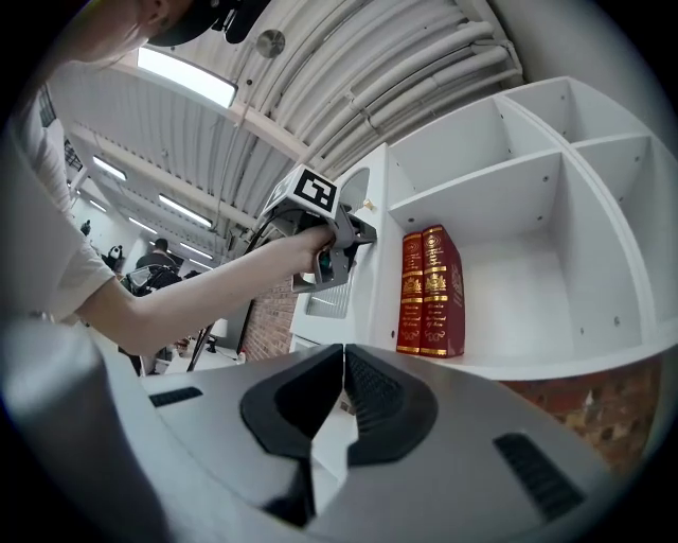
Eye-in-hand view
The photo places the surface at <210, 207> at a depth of 2.53 metres.
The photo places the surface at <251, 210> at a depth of 2.76 metres.
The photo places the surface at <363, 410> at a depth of 0.08 metres.
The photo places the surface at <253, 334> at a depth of 1.83 metres.
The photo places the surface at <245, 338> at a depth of 2.09 metres.
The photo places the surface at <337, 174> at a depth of 1.34 metres.
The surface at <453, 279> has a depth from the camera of 0.30 metres.
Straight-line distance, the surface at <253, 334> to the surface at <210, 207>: 2.60 metres.
